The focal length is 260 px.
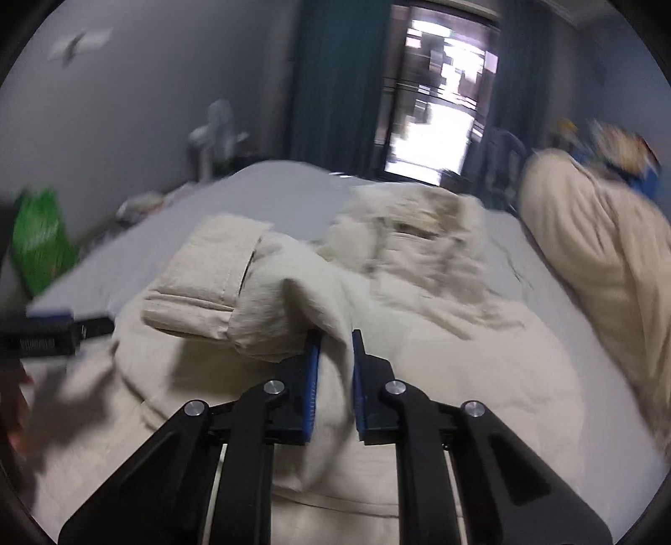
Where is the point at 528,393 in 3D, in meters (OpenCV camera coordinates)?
(0.217, 0.133, 0.208)

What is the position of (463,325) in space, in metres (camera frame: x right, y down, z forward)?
(0.158, 0.063, 0.289)

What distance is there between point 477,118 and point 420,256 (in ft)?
7.246

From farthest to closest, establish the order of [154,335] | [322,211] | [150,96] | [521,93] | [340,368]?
1. [521,93]
2. [150,96]
3. [322,211]
4. [154,335]
5. [340,368]

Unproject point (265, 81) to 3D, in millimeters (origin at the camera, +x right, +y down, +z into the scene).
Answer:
(-621, -1702, 1748)

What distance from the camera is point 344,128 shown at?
75.79 inches

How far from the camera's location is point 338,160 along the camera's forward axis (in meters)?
2.094

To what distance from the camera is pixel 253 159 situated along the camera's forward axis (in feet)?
6.065

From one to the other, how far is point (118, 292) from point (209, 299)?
0.915 ft

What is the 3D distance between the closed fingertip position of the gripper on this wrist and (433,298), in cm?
22.4

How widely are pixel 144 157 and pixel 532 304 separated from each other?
5.835 ft

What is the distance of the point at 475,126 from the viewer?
68.94 inches

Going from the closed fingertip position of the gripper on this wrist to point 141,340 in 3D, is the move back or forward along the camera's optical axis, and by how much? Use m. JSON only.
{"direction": "forward", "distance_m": 0.056}

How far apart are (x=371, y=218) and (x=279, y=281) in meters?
0.278

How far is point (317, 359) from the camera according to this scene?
96mm

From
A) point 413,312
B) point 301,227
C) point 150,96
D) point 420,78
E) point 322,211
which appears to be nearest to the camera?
point 413,312

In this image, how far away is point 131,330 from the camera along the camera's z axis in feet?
0.629

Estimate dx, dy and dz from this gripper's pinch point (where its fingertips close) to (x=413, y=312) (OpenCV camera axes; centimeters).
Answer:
(9.3, 1.0, 17.3)

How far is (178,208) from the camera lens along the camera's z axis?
1.638 feet

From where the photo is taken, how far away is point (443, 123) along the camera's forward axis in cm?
194.1

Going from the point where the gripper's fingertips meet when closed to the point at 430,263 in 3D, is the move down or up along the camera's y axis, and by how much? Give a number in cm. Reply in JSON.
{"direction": "up", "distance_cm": 5.1}

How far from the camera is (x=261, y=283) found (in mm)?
114

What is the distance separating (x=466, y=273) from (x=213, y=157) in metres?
1.690

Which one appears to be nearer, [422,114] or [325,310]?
[325,310]

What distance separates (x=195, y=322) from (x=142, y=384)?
0.114 metres

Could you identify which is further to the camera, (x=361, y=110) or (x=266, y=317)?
(x=361, y=110)

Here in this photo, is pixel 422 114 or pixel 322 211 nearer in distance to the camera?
pixel 322 211
